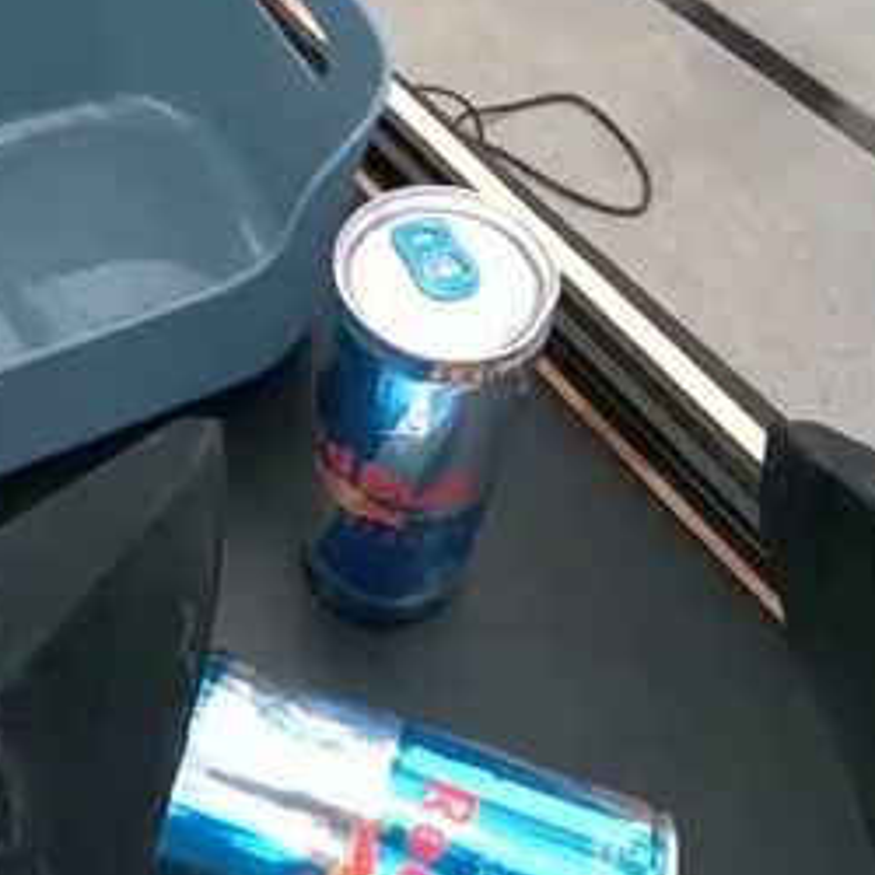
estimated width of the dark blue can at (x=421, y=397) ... 4.6 centimetres
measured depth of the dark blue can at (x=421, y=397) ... 25.6 centimetres
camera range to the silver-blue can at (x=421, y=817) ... 26.2 centimetres
